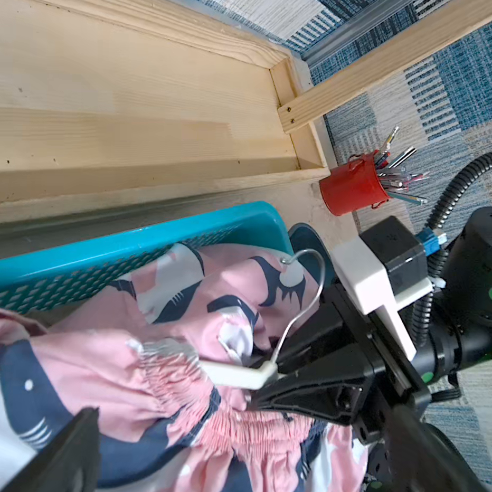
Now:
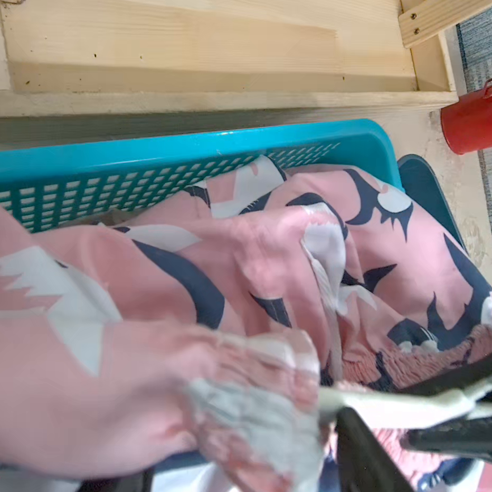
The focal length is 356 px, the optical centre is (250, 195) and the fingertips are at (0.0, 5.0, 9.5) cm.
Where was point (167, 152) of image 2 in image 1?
[92, 253]
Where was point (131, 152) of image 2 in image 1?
[60, 258]
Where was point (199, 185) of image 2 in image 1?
[124, 278]
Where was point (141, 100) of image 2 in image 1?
[60, 203]
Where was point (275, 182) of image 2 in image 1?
[191, 263]
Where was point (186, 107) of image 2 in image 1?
[103, 205]
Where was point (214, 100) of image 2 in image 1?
[128, 196]
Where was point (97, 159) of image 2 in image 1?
[29, 268]
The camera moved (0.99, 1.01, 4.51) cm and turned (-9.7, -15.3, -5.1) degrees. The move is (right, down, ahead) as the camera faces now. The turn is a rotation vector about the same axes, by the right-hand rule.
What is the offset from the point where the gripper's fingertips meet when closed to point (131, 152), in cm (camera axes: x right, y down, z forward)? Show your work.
Same point in image 1: (60, 258)
Lens distortion: small
Corrected for the turn = (60, 258) rotated by (9.7, 15.3, 5.1) degrees = (169, 182)
Shift in x = 169 − 131 = 38 px
Pixels from centre = 169 − 250 = -81 px
Depth = (focal length × move right − pixels from centre × move ahead) / shift = (356 × 0.99 − (-81) × 4.51) / 38 = (352.44 − (-365.31)) / 38 = 717.75 / 38 = 18.9 cm
Right of the camera ≈ -6.3 cm
Down from the camera ≈ -2.1 cm
Offset = (right, down, depth) − fingertips = (-6.3, -2.1, 18.9) − (0.0, 5.0, 9.5) = (-6.3, -7.1, 9.4) cm
If I closed now, would that point be between the fingertips? no
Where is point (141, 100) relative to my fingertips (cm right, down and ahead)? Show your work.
Same point in image 1: (60, 203)
Lens distortion: small, but non-square pixels can throw off triangulation
Depth by eye ≈ 23.9 cm
Right of the camera ≈ -7.3 cm
Down from the camera ≈ -6.0 cm
Offset = (right, down, depth) − fingertips = (-7.3, -6.0, 23.9) − (0.0, 5.0, 9.5) = (-7.3, -11.0, 14.4) cm
If I closed now, would that point be between the fingertips? no
